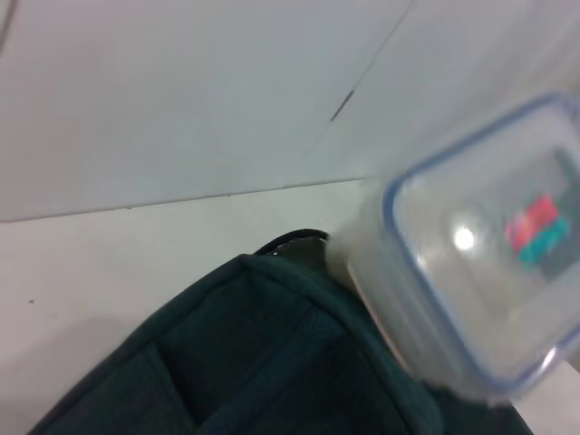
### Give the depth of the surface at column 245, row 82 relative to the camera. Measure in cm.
44.6 centimetres

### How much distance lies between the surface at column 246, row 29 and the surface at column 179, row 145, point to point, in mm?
114 millimetres

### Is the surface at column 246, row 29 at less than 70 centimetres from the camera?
yes

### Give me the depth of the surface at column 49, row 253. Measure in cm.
40.0 centimetres

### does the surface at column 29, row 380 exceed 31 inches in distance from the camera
no

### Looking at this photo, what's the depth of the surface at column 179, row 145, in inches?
18.1 inches

